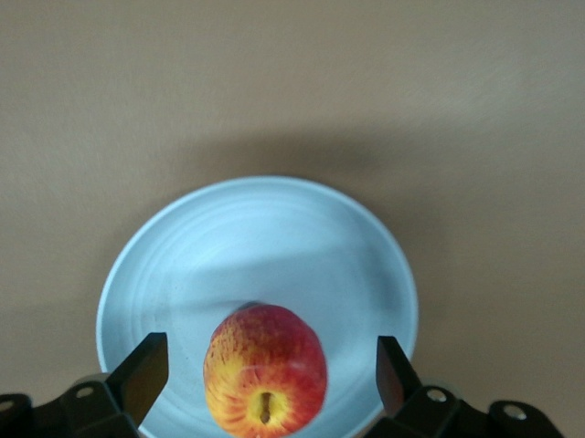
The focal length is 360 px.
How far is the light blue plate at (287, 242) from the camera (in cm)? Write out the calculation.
Actual span ≈ 19.9 cm
Edges: (99, 307), (417, 307)
Span in the image = 417 - 99 = 318 px
Depth = focal length * actual span / span in the image = 360 * 19.9 / 318 = 22.5 cm
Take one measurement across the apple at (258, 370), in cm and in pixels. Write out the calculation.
Actual span ≈ 7.0 cm
Edges: (204, 370), (326, 370)
Span in the image = 326 - 204 = 122 px
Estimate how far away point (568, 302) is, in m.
0.282
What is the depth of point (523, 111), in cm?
24.7
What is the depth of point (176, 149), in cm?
22.0
